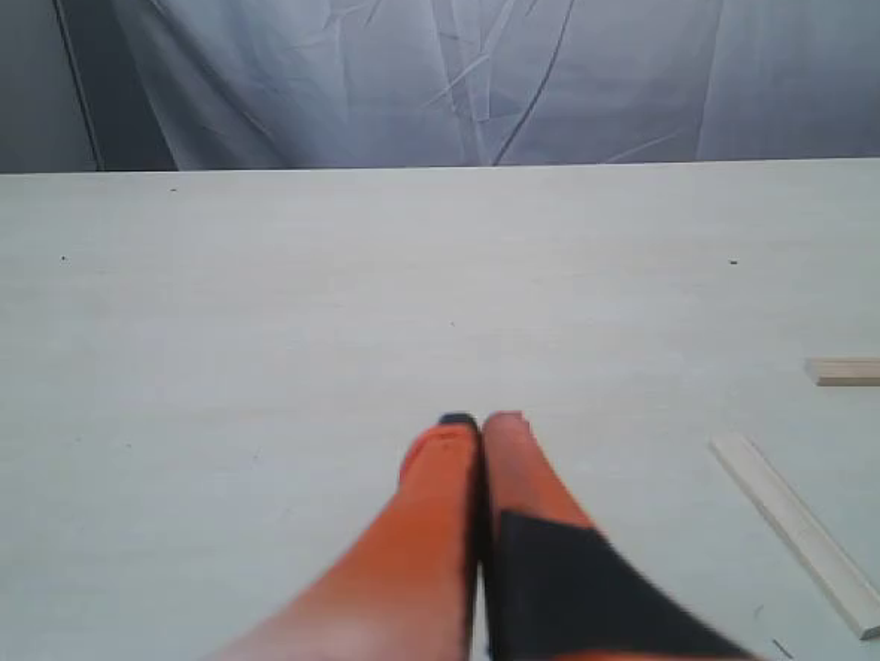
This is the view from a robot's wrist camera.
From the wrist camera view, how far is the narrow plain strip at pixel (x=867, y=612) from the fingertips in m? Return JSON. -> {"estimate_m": 0.258}
